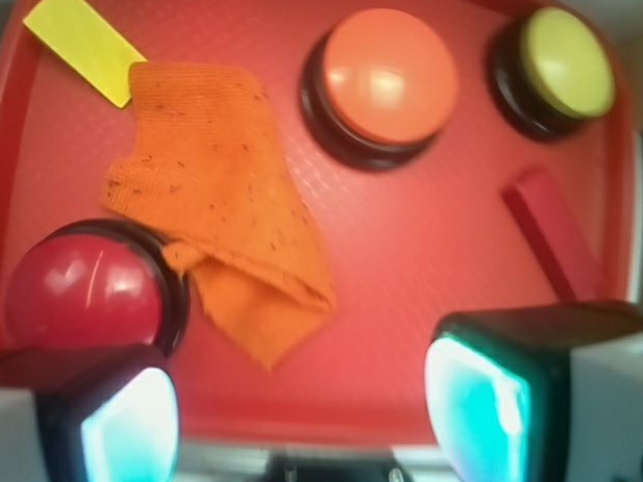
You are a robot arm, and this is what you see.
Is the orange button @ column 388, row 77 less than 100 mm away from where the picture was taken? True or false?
false

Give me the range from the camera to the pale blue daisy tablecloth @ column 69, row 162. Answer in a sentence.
I'd need a view that shows the pale blue daisy tablecloth, and this one doesn't.

